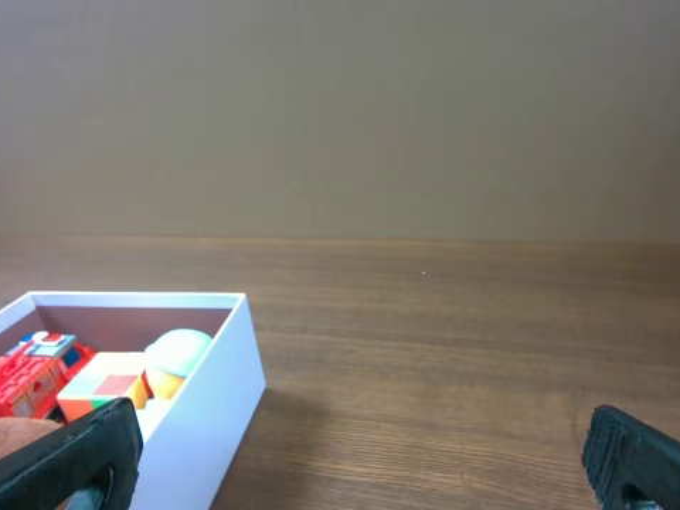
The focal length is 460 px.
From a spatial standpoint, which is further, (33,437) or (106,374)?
(106,374)

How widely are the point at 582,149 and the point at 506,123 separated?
96 mm

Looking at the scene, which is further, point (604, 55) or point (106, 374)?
point (604, 55)

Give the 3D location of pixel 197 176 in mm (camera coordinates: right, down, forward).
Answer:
(-202, -113, 672)

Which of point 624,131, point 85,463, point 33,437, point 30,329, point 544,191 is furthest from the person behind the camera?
point 544,191

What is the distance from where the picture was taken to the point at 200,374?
27.8cm

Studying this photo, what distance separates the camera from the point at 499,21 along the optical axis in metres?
0.490

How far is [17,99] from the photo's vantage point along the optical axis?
68.8 centimetres

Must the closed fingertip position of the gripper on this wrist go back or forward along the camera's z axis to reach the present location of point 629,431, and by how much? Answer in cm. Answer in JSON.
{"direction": "back", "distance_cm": 1.7}

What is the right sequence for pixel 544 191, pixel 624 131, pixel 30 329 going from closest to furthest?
1. pixel 30 329
2. pixel 624 131
3. pixel 544 191

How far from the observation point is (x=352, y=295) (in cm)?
51.1

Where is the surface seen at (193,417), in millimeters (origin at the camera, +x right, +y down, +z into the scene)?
(-84, 93, 271)

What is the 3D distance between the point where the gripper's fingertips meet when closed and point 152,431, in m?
0.178

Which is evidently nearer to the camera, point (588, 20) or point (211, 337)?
point (211, 337)

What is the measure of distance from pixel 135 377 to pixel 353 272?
11.18 inches

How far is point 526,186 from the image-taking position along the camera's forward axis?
563 mm

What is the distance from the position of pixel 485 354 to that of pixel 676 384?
0.147 meters

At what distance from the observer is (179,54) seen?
59.8 centimetres

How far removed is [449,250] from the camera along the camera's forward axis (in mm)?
592

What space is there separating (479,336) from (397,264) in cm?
17.2

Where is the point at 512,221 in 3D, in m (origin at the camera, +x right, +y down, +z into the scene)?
(0.226, -0.044, 0.587)

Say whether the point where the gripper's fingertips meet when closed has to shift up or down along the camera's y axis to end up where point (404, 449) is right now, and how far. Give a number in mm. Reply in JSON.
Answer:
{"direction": "down", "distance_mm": 100}

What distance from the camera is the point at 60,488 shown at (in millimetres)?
72

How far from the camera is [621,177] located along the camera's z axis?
52.9cm

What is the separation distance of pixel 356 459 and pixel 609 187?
448 mm

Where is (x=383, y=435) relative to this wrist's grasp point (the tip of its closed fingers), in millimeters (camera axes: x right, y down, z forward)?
(25, 95, 234)

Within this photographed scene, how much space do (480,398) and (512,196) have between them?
0.311 meters
